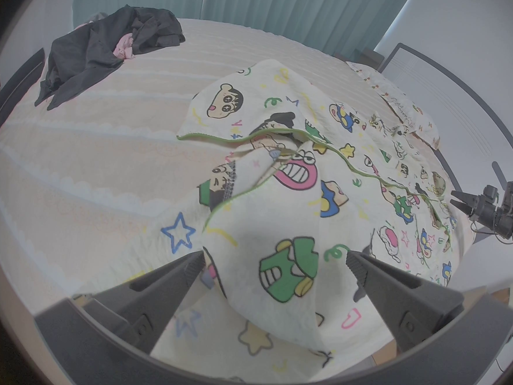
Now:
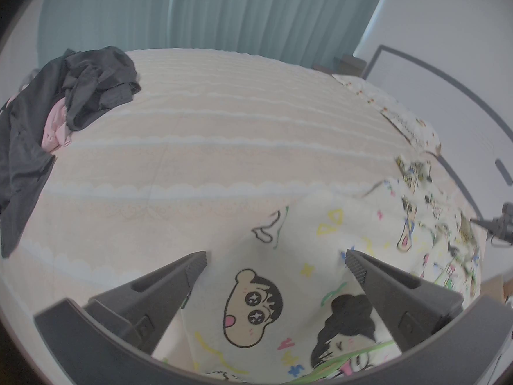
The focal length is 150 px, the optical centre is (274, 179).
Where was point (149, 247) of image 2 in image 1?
[184, 88]
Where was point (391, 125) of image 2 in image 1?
[388, 107]
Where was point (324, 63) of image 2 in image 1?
[344, 53]
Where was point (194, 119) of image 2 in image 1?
[220, 57]
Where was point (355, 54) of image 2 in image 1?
[376, 49]
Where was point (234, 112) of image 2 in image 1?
[247, 59]
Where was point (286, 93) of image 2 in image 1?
[291, 59]
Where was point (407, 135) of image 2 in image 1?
[401, 116]
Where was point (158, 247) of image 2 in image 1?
[189, 88]
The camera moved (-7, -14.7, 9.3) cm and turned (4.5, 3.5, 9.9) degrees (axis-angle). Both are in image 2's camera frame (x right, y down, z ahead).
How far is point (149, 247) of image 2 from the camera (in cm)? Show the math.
Match in image 1: (184, 88)
Lens distortion: too large to triangulate
Depth: about 8.7 cm
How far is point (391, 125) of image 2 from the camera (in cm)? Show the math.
Match in image 1: (388, 107)
Lens distortion: too large to triangulate
Depth: about 53.9 cm
